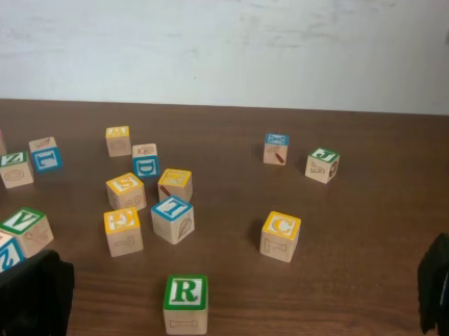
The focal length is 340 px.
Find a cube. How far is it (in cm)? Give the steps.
Location: (280, 230)
Edge pixels: (272, 257), (286, 216)
Span in the image = sqrt((286 - 272)^2 + (257 - 216)^2) = 43 px
True span ≈ 4.0 cm
Distance = focal length * true span / span in the image = 340 * 4.0 / 43 = 31.6 cm
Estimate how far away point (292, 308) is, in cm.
27.1
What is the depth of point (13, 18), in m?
0.567
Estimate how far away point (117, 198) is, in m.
0.347
